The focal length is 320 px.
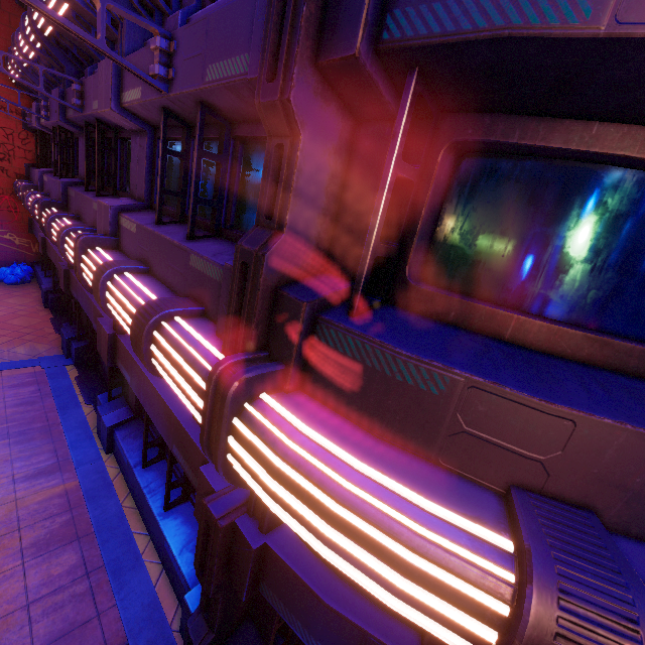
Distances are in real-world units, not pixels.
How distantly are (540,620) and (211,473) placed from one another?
331 centimetres

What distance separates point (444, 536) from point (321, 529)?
2.18 ft

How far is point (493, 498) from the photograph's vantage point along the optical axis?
6.32 feet

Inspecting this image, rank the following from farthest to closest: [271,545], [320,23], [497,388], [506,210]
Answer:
[271,545]
[506,210]
[320,23]
[497,388]

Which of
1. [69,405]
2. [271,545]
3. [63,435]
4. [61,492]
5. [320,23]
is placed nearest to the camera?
[320,23]

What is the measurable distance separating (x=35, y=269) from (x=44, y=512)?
50.5 ft

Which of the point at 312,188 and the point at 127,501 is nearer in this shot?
the point at 312,188

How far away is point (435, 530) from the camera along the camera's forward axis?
5.43 feet

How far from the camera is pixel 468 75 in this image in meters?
1.85

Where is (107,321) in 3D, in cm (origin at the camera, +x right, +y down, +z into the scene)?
(-461, -1, 690)

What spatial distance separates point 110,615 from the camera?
15.4 ft

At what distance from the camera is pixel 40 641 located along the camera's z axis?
430 centimetres

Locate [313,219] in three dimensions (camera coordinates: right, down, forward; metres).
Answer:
(-0.07, -0.83, 2.59)

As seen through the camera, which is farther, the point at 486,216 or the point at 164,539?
the point at 164,539

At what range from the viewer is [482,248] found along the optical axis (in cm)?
244

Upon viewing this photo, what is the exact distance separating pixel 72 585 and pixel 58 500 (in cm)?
178

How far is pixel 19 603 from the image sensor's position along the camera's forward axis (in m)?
4.62

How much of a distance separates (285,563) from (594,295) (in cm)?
337

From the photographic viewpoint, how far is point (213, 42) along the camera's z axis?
318cm

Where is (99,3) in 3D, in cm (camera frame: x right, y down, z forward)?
(-231, -330, 333)

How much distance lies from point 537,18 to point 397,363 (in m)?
1.84

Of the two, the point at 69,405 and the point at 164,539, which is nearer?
the point at 164,539

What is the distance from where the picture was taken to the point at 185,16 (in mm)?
4090
